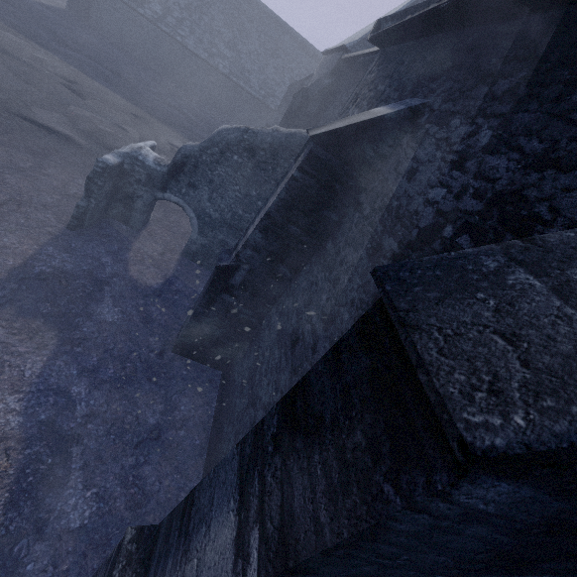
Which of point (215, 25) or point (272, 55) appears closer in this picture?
point (215, 25)

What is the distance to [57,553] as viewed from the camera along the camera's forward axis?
11.7ft

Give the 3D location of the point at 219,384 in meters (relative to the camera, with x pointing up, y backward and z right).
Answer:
(-1.95, -6.49, -1.40)

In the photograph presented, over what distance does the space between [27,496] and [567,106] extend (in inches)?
252

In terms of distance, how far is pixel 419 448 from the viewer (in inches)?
30.0

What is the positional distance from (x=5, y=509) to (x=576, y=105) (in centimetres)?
646

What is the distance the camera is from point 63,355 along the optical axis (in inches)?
204

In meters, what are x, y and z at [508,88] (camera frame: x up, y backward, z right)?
(1.78, -2.79, 1.96)

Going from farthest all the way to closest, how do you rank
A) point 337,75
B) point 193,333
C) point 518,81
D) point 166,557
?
1. point 337,75
2. point 193,333
3. point 518,81
4. point 166,557

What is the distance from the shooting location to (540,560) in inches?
38.2

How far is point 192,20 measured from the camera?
2554 cm

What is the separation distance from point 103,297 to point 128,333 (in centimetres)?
98

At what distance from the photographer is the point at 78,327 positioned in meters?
5.67

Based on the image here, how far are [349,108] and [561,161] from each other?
6.50 m

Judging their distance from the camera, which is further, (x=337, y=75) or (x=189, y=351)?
(x=337, y=75)

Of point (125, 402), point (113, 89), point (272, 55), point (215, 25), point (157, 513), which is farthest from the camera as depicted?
point (272, 55)

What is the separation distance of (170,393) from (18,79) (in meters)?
13.1

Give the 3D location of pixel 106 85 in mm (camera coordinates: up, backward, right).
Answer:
(10352, -16209, -9279)

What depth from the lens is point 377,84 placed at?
6.40 meters

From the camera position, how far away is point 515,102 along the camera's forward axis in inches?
104

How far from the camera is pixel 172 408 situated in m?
5.53

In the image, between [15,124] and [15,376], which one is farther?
[15,124]

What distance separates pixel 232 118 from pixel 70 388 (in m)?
28.6
